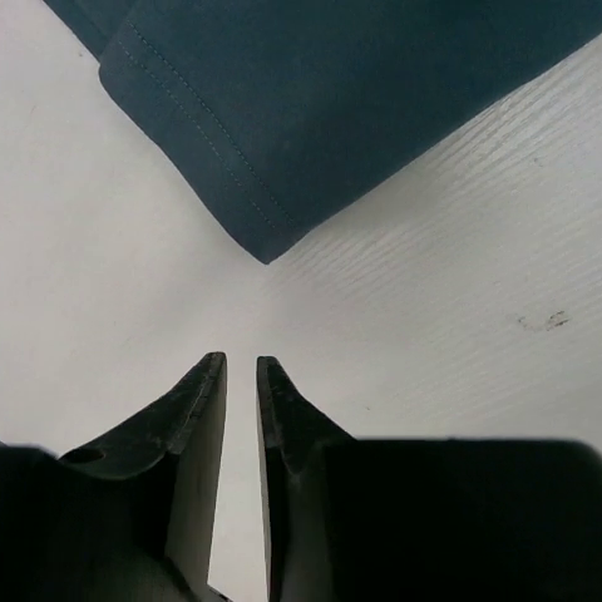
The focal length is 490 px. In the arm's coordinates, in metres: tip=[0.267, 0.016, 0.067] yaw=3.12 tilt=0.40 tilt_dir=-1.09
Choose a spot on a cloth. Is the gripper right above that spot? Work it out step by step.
Cloth: at (291, 105)
Spot straight below the gripper: (273, 283)
Gap right in the picture ≈ 0.006 m
Gap up in the picture ≈ 0.067 m
Picture right, in the arm's axes = (cos(yaw), sin(yaw)) = (cos(3.12), sin(3.12)) = (-1.000, 0.022)
Picture up, in the arm's axes = (-sin(yaw), cos(yaw)) = (-0.022, -1.000)
Move = gap right * picture right + gap up * picture up = 0.006 * (-1.000, 0.022) + 0.067 * (-0.022, -1.000) = (-0.007, -0.067) m
New position = tip + move = (0.267, 0.016) + (-0.007, -0.067) = (0.260, -0.051) m
Distance to move = sqrt((-0.007)^2 + (-0.067)^2) = 0.067 m
Lined up (within 0.02 m)? 0.067 >= 0.02, so no
